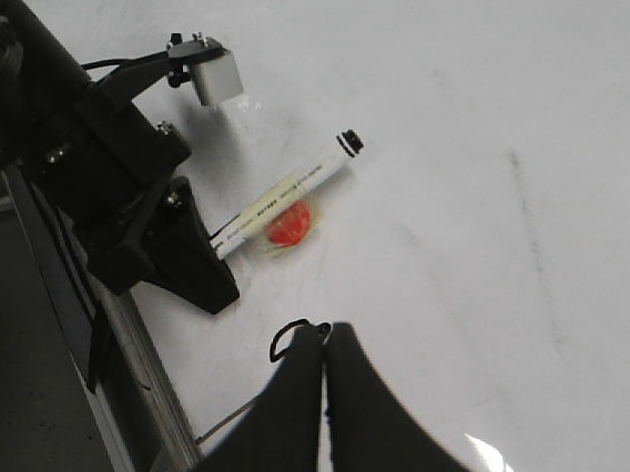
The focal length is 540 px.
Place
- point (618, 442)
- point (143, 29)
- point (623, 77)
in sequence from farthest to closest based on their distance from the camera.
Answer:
point (143, 29) → point (623, 77) → point (618, 442)

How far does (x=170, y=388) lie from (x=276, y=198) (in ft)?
0.445

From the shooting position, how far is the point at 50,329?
125.5 cm

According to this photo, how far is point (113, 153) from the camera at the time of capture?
27.4 centimetres

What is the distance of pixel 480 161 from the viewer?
0.309m

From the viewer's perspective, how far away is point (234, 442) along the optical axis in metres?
0.072

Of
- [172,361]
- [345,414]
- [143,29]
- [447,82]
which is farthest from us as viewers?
[143,29]

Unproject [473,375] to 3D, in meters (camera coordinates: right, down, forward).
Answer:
(0.083, 0.073, 0.287)

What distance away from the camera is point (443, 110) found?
1.060 ft

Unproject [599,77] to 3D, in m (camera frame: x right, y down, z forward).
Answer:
(0.157, -0.088, 0.295)

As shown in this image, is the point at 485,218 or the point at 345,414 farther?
the point at 485,218

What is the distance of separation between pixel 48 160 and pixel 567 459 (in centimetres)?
28.8

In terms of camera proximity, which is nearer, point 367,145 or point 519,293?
point 519,293

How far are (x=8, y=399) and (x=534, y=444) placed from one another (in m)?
1.178

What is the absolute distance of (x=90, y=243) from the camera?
276mm

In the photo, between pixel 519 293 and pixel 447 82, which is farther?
pixel 447 82

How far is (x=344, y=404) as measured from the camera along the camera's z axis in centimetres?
8.0

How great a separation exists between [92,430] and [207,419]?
978 millimetres

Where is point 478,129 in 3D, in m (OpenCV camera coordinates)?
(0.095, -0.062, 0.313)

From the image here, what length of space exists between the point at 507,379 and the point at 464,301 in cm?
4.4

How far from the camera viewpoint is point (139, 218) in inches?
10.64

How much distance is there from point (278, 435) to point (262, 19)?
362mm

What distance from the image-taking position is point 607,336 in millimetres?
269
